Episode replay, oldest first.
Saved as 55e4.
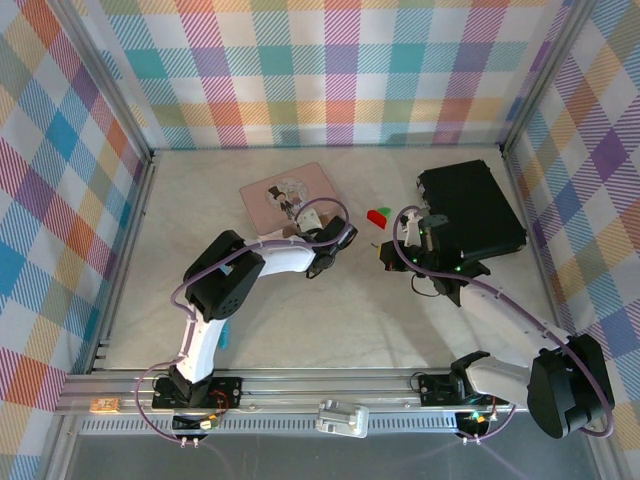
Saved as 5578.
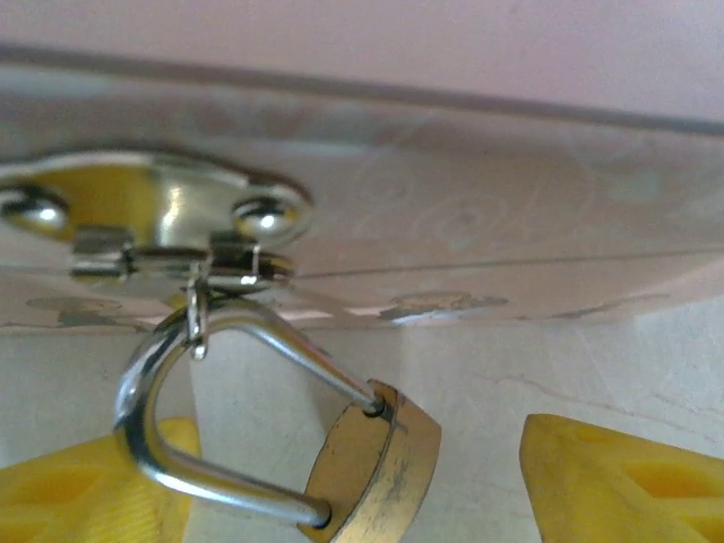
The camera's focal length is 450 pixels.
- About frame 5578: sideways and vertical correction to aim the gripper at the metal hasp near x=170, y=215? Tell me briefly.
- That's 0.019m to the left and 0.058m up.
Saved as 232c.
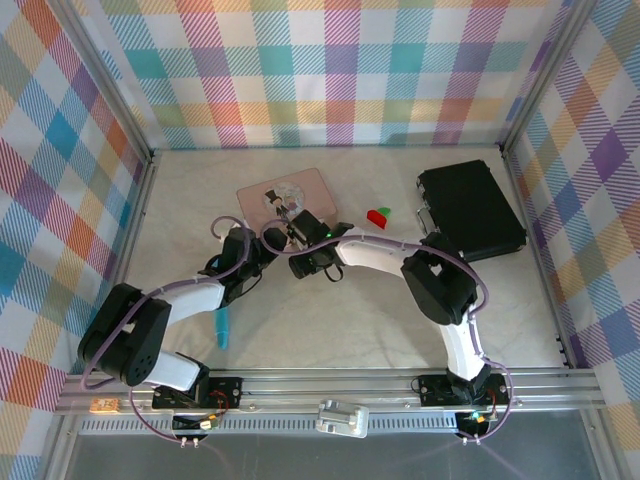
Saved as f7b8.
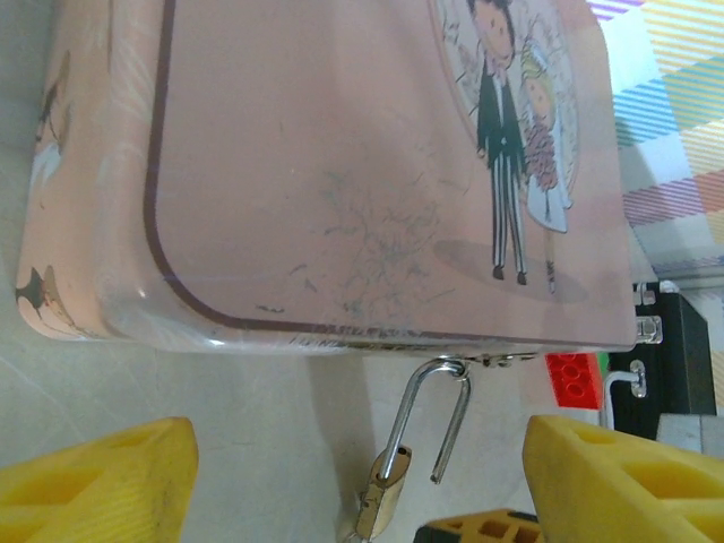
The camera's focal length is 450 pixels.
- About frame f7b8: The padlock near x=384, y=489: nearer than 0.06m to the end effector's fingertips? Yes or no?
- no
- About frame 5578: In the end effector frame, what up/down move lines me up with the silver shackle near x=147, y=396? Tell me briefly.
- Looks like 0.031m up.
